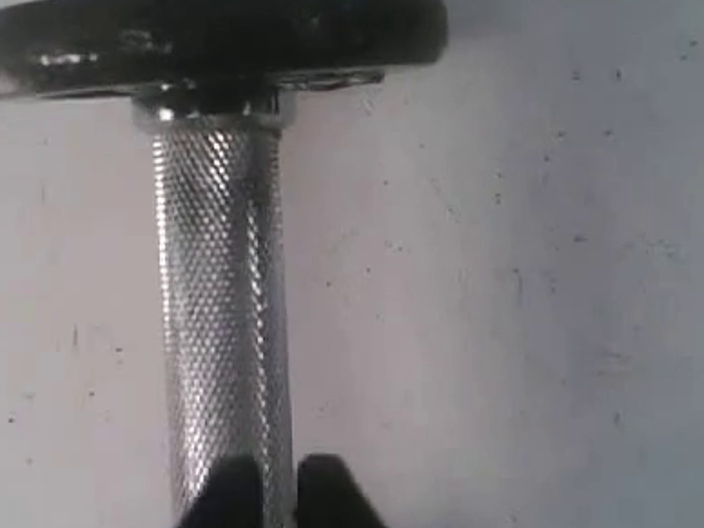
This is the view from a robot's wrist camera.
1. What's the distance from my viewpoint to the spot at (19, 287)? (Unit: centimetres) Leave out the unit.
22.3
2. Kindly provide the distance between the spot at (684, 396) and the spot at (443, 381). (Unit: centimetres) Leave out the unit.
5.6
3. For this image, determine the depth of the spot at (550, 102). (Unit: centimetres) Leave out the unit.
22.3
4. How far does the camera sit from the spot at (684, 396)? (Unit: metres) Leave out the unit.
0.223
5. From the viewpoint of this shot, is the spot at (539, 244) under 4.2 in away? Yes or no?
no
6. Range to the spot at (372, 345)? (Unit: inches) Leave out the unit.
8.8
